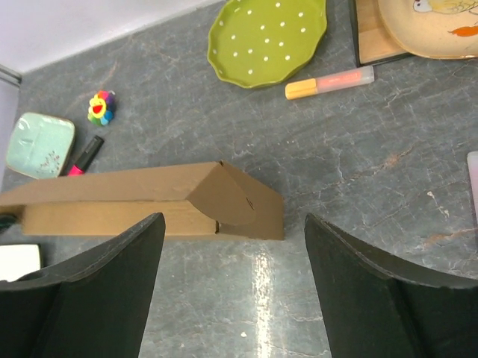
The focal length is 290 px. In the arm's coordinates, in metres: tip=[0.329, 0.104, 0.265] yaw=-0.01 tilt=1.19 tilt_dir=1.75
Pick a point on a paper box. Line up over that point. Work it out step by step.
Paper box: at (211, 201)
Where the gripper would land: (318, 246)
Error right in the picture ≈ -0.044 m
Error up in the picture ≈ 0.025 m
Picture right, in the arm's axes = (cos(yaw), sin(yaw)) = (cos(-0.01), sin(-0.01)) = (1.000, -0.010)
Picture up, in the arm's axes = (-sin(yaw), cos(yaw)) = (0.010, 1.000)
Move = error right × picture right + error up × picture up = -0.044 × (1.000, -0.010) + 0.025 × (0.010, 1.000) = (-0.044, 0.025) m
New position = tip + move = (0.329, 0.104) + (-0.044, 0.025) = (0.285, 0.129) m
Distance to move = √((-0.044)² + 0.025²) = 0.051 m
Lined up before the move (within 0.02 m)? 0.051 ≥ 0.02, so no
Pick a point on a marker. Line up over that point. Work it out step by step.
Marker: at (361, 76)
Where the gripper would land: (318, 246)
Error right in the picture ≈ 0.076 m
Error up in the picture ≈ 0.213 m
Picture right, in the arm's axes = (cos(yaw), sin(yaw)) = (cos(-0.01), sin(-0.01)) = (1.000, -0.010)
Picture up, in the arm's axes = (-sin(yaw), cos(yaw)) = (0.010, 1.000)
Move = error right × picture right + error up × picture up = 0.076 × (1.000, -0.010) + 0.213 × (0.010, 1.000) = (0.078, 0.212) m
New position = tip + move = (0.329, 0.104) + (0.078, 0.212) = (0.407, 0.316) m
Distance to move = √(0.078² + 0.212²) = 0.226 m
Lined up before the move (within 0.02 m)? 0.226 ≥ 0.02, so no
